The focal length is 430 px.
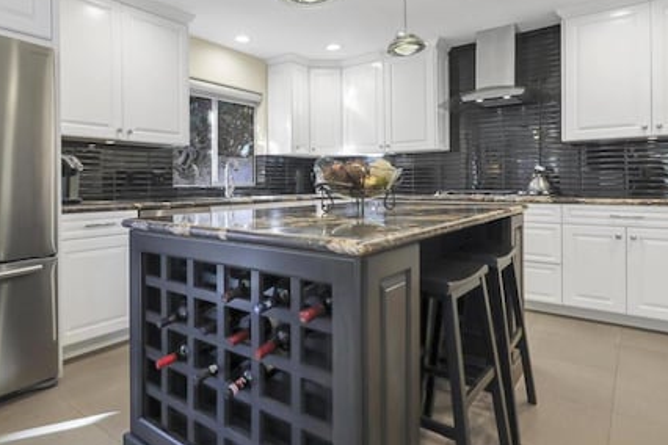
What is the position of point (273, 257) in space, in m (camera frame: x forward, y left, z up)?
(1.18, 0.17, -0.09)

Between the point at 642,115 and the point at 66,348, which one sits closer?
the point at 66,348

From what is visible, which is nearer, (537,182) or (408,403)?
(408,403)

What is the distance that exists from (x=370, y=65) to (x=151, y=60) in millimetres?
2442

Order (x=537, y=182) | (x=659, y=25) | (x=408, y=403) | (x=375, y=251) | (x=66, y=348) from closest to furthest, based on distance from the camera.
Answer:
(x=375, y=251), (x=408, y=403), (x=66, y=348), (x=659, y=25), (x=537, y=182)

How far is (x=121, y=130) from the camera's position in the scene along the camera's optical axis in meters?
2.98

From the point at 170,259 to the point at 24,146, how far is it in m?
1.16

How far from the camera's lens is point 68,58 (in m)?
2.58

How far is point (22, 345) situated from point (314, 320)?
1.77 meters

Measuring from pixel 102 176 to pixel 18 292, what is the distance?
4.82 feet

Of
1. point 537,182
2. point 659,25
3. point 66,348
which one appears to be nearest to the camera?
point 66,348

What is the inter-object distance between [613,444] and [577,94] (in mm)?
2743

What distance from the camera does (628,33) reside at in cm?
347

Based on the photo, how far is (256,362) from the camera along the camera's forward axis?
127 cm

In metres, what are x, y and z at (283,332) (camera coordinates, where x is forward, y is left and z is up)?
(1.26, 0.15, -0.31)

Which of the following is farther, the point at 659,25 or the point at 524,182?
the point at 524,182

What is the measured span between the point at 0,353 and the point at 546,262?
12.2ft

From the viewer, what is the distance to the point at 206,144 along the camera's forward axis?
4.21 meters

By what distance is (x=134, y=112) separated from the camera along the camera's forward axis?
3.05m

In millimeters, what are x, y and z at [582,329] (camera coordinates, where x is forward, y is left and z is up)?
(3429, -1748, -748)

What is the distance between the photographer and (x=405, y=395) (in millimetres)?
1270

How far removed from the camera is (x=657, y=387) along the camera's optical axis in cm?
250

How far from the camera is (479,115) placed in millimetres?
4529
